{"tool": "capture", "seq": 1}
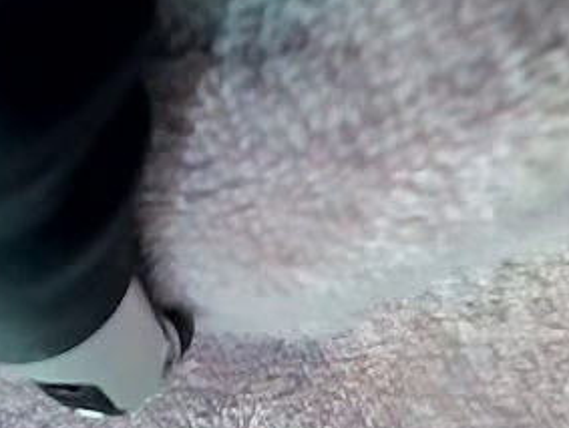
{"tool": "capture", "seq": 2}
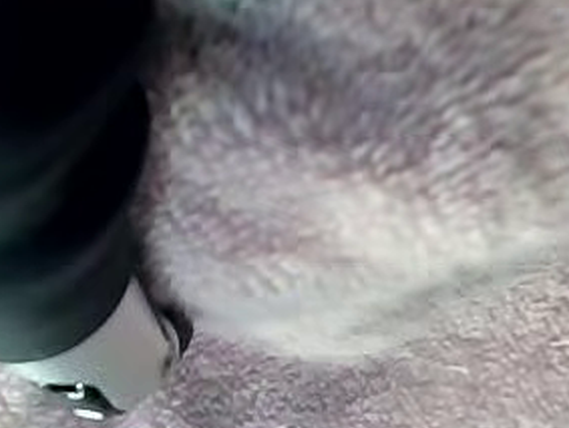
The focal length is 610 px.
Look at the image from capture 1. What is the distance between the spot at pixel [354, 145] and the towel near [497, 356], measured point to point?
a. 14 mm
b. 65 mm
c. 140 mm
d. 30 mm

b

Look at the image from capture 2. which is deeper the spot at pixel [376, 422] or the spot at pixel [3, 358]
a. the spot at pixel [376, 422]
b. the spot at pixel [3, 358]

a

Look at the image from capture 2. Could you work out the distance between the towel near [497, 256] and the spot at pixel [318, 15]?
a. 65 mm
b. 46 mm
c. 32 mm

b

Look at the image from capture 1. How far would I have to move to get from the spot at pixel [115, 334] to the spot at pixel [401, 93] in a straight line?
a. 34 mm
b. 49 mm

b

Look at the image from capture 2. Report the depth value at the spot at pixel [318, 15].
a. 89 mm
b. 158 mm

a

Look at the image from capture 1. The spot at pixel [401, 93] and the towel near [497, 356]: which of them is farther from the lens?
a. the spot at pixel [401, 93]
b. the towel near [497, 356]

b

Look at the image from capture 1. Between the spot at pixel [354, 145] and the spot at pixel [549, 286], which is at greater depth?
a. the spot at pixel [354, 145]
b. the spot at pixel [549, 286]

b

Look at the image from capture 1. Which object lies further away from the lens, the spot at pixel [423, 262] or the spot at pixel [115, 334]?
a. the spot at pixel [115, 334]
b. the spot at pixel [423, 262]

b

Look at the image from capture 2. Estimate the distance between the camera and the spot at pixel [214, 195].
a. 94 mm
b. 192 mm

a

